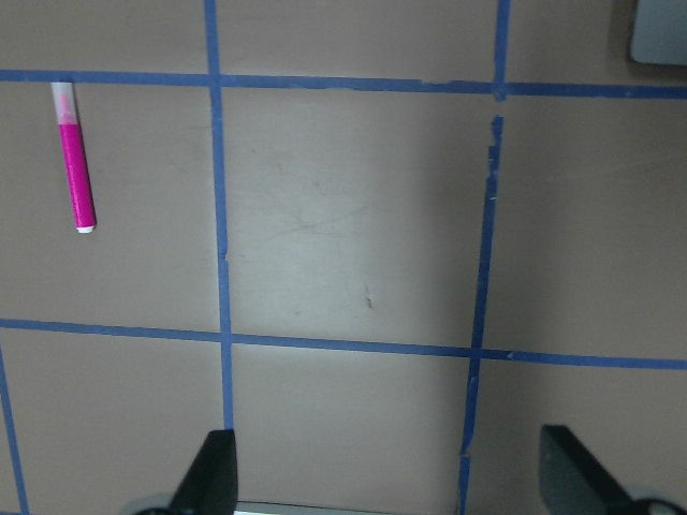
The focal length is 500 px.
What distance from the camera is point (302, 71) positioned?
0.417m

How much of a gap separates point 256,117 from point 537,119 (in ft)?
0.775

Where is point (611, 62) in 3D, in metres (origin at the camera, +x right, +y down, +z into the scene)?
(0.205, -0.154, 0.397)

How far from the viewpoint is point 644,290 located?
45.2 centimetres

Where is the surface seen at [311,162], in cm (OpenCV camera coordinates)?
(-3.6, -8.2, 44.0)

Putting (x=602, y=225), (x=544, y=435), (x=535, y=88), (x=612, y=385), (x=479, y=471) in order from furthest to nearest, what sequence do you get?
(x=479, y=471) → (x=612, y=385) → (x=602, y=225) → (x=535, y=88) → (x=544, y=435)

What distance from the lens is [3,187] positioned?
1.536ft

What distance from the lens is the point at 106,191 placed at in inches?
18.16

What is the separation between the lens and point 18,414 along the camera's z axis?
1.785ft

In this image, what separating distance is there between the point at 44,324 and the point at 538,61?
0.523 metres

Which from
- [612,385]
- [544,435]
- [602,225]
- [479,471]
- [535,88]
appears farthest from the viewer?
[479,471]

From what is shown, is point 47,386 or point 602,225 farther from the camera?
point 47,386

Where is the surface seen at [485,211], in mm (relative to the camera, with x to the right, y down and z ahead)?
(117, -39, 441)

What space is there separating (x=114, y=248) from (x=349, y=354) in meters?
0.247

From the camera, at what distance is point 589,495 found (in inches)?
4.16

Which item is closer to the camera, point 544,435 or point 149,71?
point 544,435

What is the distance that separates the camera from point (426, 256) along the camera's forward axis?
457 mm

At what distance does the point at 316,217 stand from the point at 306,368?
0.153 metres

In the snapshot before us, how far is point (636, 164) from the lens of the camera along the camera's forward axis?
41.9cm

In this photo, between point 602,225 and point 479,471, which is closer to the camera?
point 602,225

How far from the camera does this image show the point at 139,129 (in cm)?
44.2

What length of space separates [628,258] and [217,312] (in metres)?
0.382

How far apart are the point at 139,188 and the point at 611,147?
41.3 cm
